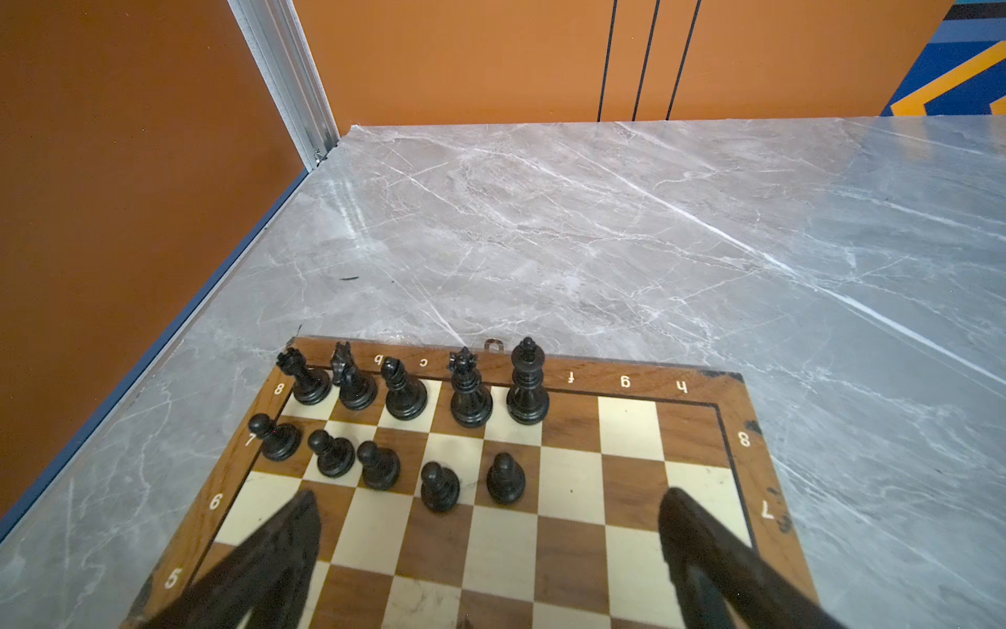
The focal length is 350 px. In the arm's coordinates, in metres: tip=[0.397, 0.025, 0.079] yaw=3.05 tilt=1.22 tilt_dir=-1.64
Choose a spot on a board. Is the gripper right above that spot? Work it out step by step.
Board: pixel (557, 560)
Spot straight below the gripper: (496, 558)
Error right in the picture ≈ 0.023 m
Error up in the picture ≈ -0.001 m
Picture right, in the arm's axes = (cos(yaw), sin(yaw)) = (cos(3.05), sin(3.05)) = (-0.996, 0.091)
Picture up, in the arm's axes = (-sin(yaw), cos(yaw)) = (-0.091, -0.996)
Move = error right · picture right + error up · picture up = 0.023 · (-0.996, 0.091) + (-0.001) · (-0.091, -0.996) = (-0.023, 0.003) m
Target = tip + move = (0.397, 0.025) + (-0.023, 0.003) = (0.374, 0.028) m
Length of the move = √((-0.023)² + 0.003²) = 0.023 m
Lined up (within 0.02 m)? 0.023 ≥ 0.02, so no
